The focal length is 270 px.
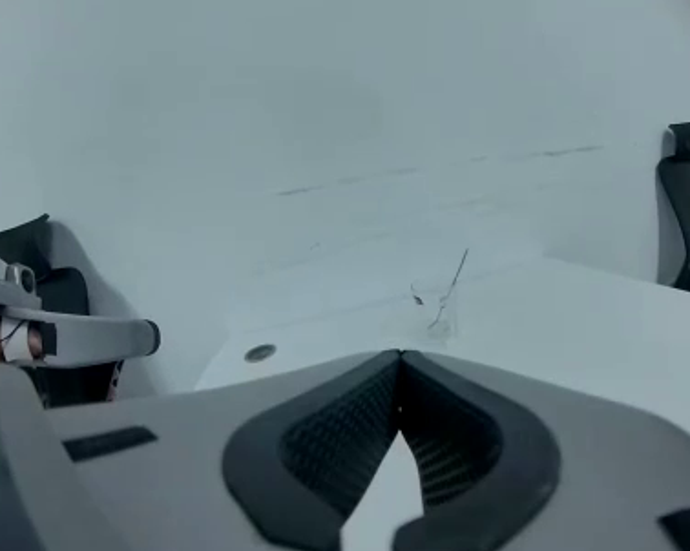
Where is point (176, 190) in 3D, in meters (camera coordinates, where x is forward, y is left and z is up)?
(0.616, 0.411, 0.184)

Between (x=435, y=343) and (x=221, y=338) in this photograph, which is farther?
(x=221, y=338)

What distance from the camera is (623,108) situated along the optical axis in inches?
22.00

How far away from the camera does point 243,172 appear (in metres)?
0.610

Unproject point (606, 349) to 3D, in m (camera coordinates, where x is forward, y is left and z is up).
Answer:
(0.290, -0.365, -0.129)

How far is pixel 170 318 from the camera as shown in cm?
69.4

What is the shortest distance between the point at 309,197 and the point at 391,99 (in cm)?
31.3

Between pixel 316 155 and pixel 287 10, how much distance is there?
0.399 metres

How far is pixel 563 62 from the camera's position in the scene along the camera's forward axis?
1.726 feet

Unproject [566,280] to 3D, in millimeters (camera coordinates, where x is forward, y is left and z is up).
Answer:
(512, -504, -32)

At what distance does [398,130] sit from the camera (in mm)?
591

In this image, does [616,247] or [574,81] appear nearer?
[574,81]

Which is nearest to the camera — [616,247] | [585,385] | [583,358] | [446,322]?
[585,385]

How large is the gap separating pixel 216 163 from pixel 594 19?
4.535 feet

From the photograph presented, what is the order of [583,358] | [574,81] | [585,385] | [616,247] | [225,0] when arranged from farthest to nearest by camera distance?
[616,247], [574,81], [225,0], [583,358], [585,385]

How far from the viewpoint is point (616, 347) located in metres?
0.283

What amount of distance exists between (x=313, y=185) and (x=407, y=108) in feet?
0.984

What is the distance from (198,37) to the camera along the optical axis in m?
0.518

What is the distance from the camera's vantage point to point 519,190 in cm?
63.6

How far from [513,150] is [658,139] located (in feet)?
2.781

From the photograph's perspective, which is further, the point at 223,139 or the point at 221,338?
the point at 221,338

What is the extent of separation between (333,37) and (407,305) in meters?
0.688

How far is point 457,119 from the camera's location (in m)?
0.584
